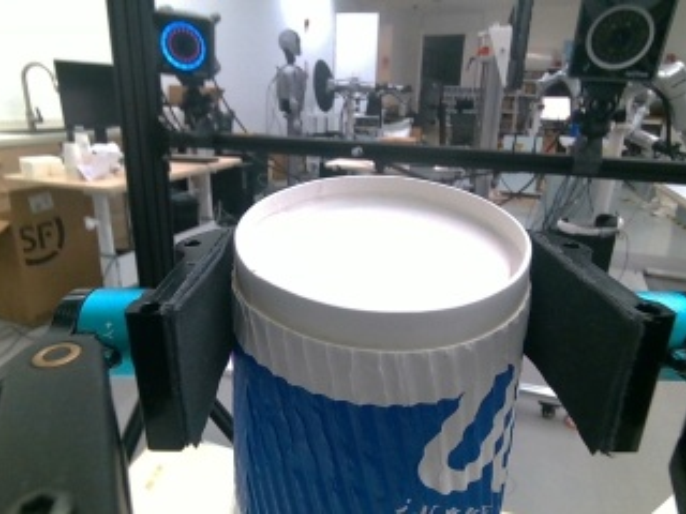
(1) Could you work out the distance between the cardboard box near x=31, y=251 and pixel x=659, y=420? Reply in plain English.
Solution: distance from the cardboard box near x=31, y=251 to pixel x=659, y=420 is roughly 2.67m
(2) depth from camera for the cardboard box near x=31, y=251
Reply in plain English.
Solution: From the lens, the cardboard box near x=31, y=251 is about 2.09m away.
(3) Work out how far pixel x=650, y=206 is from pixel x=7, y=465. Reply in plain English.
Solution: Taking depth into account, pixel x=650, y=206 and pixel x=7, y=465 are 5.94m apart.
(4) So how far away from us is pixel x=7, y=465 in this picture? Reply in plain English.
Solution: The distance between the lens and pixel x=7, y=465 is 0.05m.
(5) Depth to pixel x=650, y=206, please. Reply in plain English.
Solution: The picture puts pixel x=650, y=206 at a depth of 4.96m.
